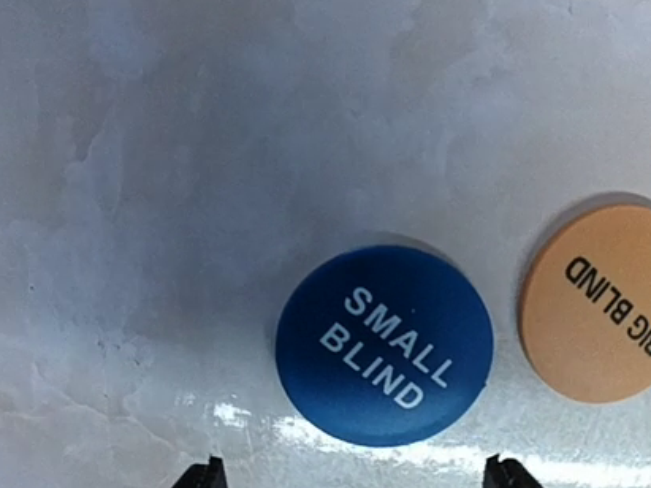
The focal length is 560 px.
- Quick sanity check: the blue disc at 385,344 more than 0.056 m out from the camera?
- Yes
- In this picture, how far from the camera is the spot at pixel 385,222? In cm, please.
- Looks like 12.0 cm.
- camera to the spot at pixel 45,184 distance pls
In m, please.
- Maybe 0.122 m.
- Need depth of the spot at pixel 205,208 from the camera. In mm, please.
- It's about 121 mm away.
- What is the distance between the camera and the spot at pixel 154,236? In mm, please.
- 123 mm, roughly.
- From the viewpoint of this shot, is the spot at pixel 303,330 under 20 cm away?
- Yes
